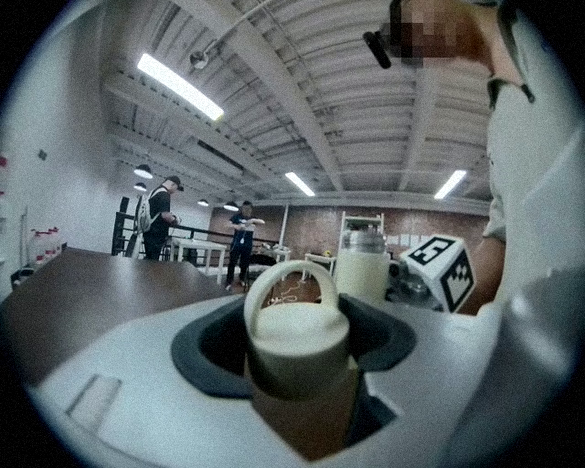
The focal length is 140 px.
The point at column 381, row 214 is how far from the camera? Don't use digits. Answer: Three hundred thirty-two centimetres
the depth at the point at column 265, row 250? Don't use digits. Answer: Three hundred twenty-seven centimetres
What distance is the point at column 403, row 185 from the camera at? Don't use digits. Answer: Two hundred forty-eight centimetres
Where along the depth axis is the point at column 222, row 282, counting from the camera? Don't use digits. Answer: Two hundred thirty-eight centimetres
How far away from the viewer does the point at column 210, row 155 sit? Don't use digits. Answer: Two hundred fifty-seven centimetres
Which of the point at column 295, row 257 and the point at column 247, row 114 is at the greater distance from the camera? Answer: The point at column 295, row 257
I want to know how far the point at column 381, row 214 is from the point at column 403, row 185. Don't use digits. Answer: One hundred two centimetres
